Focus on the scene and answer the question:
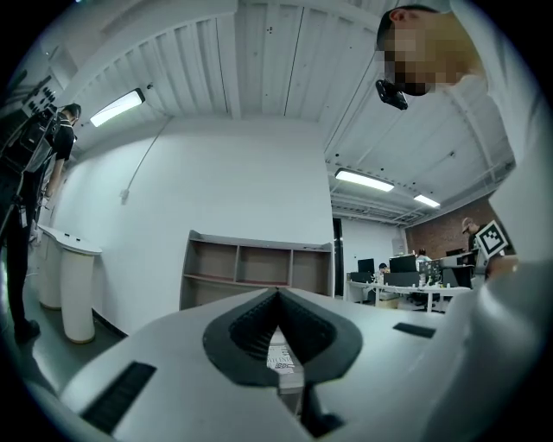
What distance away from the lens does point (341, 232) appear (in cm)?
398.6

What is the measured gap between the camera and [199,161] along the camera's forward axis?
1036mm

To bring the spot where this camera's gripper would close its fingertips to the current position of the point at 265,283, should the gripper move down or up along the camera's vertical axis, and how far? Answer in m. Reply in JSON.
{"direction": "down", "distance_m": 0.325}

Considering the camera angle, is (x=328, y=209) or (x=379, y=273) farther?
(x=379, y=273)

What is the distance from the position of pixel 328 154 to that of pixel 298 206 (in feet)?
5.338

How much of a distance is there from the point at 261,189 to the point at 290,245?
1.594 feet

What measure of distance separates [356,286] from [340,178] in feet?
10.577

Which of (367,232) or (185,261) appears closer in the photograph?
(185,261)

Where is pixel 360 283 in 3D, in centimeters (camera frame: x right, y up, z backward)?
(222.5, -161.6, -284.2)

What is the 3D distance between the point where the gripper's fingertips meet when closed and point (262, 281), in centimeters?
76.5

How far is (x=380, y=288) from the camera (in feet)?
7.415

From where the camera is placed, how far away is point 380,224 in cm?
416.2

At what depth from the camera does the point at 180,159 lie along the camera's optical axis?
1.027 m

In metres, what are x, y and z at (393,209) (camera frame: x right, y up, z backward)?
(3.520, 0.370, -3.075)

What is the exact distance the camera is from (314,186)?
3.524ft

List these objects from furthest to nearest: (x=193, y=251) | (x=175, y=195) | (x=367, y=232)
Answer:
1. (x=367, y=232)
2. (x=175, y=195)
3. (x=193, y=251)

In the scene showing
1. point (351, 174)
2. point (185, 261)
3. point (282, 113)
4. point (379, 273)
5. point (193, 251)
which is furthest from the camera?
point (379, 273)

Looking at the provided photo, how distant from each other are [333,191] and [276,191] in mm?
2364

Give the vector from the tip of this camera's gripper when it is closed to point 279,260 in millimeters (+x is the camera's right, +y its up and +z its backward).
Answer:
(21, -206, -742)

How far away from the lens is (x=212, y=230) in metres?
0.858

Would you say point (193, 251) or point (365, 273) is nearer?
point (193, 251)

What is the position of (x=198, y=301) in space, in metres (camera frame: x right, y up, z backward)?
(-0.501, -0.523, -0.697)

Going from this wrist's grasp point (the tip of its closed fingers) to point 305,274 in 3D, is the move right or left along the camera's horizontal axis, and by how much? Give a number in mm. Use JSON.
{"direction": "right", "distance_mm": 197}

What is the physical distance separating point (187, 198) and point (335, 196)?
2.941 metres

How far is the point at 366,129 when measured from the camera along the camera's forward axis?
1394 millimetres

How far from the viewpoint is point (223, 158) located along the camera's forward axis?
106.8 cm

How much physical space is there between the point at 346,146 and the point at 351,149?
0.130 m
